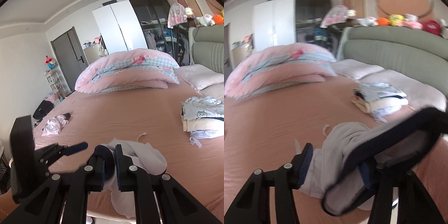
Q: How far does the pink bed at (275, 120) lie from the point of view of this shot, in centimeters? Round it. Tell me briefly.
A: 42 cm from the camera.
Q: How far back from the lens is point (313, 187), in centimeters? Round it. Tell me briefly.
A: Looks like 19 cm.
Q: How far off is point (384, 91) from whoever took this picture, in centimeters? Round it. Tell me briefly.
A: Approximately 40 cm.
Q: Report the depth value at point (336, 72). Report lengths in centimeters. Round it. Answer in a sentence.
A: The camera is 102 cm from point (336, 72).
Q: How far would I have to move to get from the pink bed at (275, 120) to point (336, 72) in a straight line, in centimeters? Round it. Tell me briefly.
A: Approximately 79 cm.
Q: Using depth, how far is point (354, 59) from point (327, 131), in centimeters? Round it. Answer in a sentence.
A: They're about 120 cm apart.
